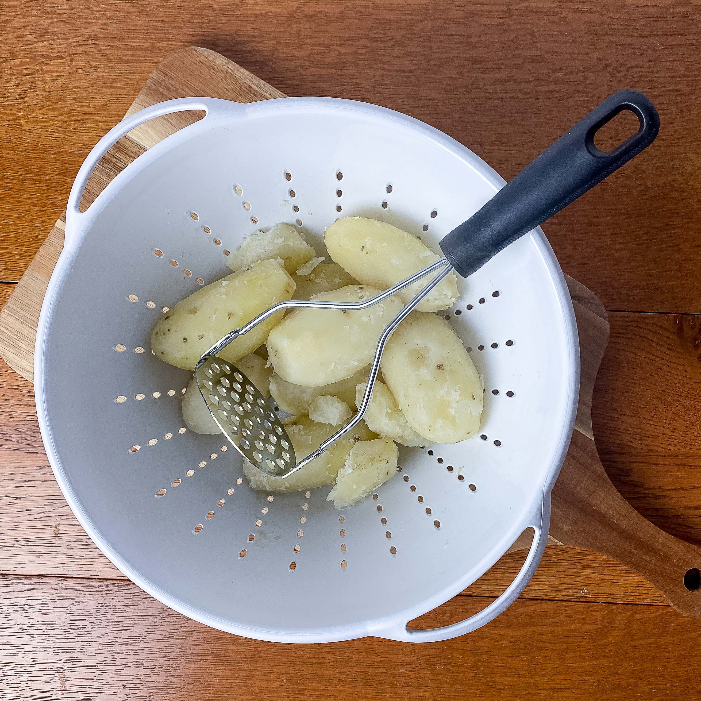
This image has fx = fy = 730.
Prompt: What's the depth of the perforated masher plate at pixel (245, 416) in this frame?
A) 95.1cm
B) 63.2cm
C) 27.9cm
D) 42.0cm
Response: D) 42.0cm

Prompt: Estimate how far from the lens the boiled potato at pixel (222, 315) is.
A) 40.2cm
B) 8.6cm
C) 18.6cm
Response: A) 40.2cm

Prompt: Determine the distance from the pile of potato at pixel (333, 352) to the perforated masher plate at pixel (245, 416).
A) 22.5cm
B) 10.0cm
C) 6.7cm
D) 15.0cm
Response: C) 6.7cm

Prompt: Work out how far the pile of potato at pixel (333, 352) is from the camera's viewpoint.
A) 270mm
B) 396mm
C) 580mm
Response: B) 396mm

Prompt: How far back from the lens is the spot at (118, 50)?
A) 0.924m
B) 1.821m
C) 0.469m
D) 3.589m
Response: C) 0.469m

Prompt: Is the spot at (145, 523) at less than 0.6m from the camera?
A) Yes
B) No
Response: A) Yes

